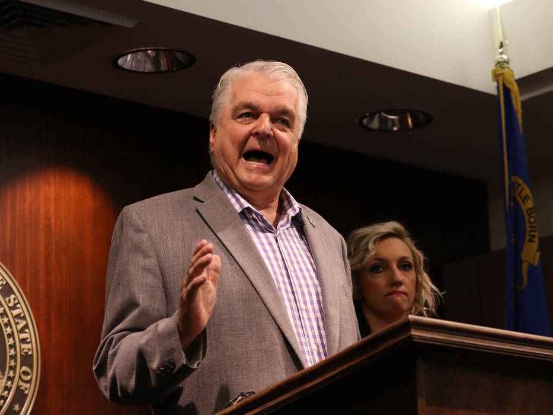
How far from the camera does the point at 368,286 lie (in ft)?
27.9

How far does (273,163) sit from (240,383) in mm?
831

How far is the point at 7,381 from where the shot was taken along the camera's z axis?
841cm

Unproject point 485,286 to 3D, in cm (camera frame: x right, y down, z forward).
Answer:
(135, 51, 1217)

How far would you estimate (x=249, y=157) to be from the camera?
4.66m

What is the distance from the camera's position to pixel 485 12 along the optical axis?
10320 mm

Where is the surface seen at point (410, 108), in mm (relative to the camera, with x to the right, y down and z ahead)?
(764, -563, 10727)

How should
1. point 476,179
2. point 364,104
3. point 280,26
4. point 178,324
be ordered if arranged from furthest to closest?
point 476,179, point 364,104, point 280,26, point 178,324

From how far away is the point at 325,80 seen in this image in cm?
980

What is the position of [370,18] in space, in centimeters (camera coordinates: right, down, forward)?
(47, -94, 934)

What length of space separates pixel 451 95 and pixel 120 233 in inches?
244

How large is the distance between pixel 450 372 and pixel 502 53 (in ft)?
23.7

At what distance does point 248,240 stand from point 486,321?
316 inches

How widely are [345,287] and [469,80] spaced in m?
5.61

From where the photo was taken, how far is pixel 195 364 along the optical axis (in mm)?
3601

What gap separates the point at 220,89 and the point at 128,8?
10.9 feet

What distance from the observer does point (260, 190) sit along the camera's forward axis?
453 centimetres

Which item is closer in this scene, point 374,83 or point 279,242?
point 279,242

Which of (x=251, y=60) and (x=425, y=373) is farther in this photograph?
(x=251, y=60)

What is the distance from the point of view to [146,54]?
919 cm

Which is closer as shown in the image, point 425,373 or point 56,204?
point 425,373

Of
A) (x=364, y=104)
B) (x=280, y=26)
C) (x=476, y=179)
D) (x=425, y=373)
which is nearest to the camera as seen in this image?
(x=425, y=373)

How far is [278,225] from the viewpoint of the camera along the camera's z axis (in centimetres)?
457
